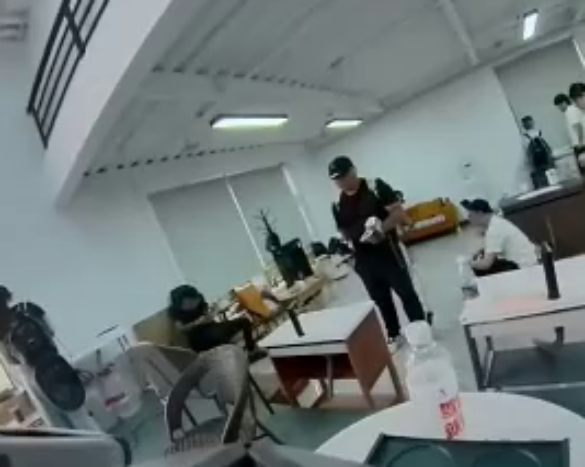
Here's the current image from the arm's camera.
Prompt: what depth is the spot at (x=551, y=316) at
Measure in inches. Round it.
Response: 40 in

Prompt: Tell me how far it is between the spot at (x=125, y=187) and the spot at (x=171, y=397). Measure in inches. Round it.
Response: 138 in

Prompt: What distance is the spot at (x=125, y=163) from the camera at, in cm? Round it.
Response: 406 cm

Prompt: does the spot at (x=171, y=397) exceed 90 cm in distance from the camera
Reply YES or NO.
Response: YES

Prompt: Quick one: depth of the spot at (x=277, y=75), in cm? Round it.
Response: 366 cm

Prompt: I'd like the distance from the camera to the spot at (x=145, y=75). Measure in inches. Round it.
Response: 84 in

